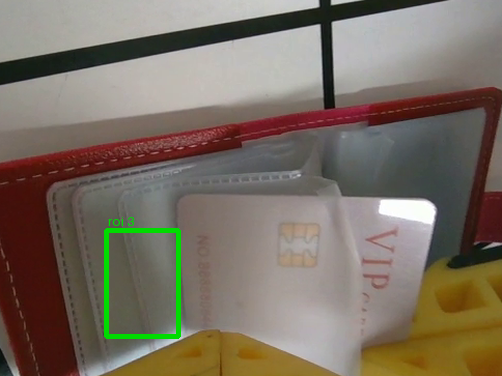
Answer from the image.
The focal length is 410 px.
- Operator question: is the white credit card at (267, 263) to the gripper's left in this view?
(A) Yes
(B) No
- B
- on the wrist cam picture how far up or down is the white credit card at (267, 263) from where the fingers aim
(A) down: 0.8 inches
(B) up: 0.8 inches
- B
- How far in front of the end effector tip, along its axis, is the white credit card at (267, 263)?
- 0.2 inches.
